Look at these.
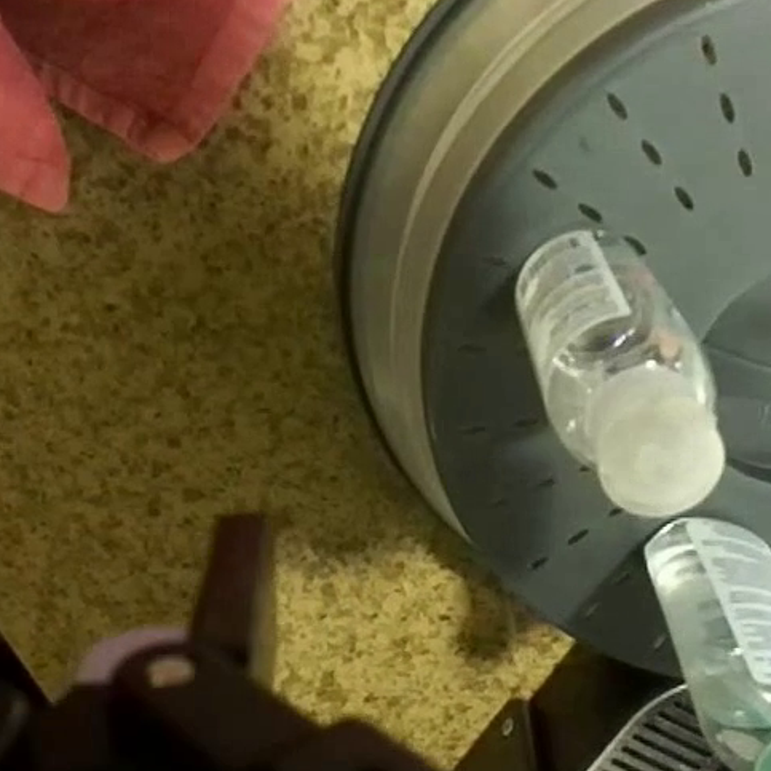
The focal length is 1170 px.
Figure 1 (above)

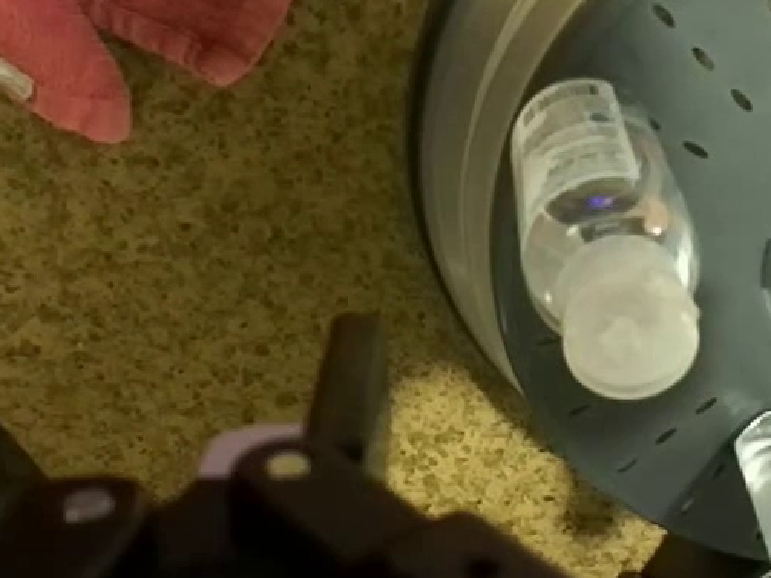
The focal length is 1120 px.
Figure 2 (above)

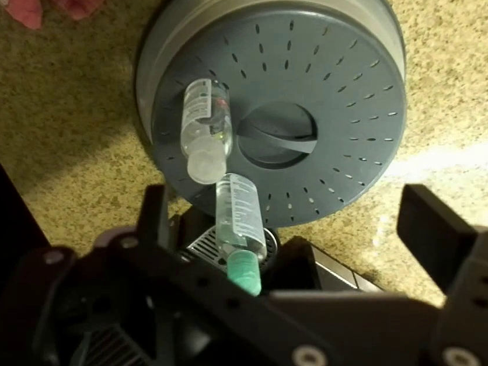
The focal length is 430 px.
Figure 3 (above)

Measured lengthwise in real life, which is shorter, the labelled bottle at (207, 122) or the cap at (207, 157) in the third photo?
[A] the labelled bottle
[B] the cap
[B]
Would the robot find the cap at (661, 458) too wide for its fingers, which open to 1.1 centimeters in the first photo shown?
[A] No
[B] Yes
[B]
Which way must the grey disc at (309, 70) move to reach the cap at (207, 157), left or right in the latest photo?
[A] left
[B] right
[A]
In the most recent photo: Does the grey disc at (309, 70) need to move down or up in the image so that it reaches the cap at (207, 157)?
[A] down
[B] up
[A]
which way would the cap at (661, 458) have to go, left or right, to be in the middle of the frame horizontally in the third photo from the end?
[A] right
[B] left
[B]
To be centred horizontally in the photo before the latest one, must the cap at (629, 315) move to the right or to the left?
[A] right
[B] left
[B]
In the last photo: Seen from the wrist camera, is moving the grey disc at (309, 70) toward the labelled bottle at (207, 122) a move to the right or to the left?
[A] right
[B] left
[B]
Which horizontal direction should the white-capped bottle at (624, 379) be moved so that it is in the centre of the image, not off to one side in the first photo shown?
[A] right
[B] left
[B]
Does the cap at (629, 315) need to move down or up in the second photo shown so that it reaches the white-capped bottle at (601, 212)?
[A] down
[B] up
[B]
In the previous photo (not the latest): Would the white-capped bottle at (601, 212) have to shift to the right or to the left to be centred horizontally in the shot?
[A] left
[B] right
[A]
